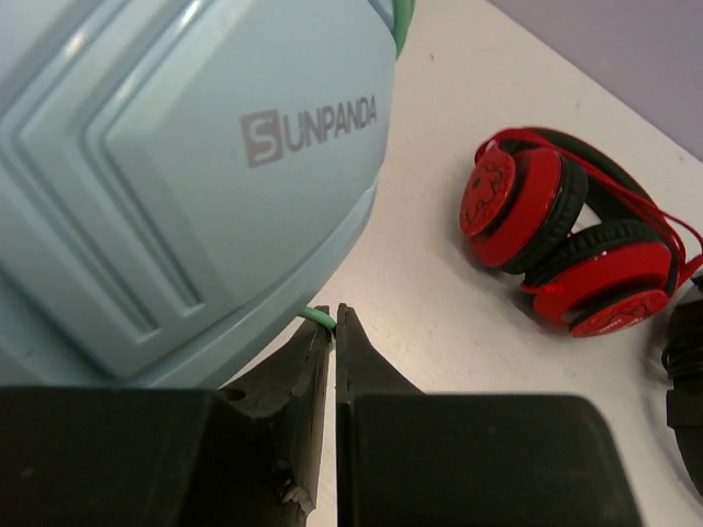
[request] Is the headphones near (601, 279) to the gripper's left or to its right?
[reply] Right.
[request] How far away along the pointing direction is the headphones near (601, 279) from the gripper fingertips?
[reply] 73 mm.
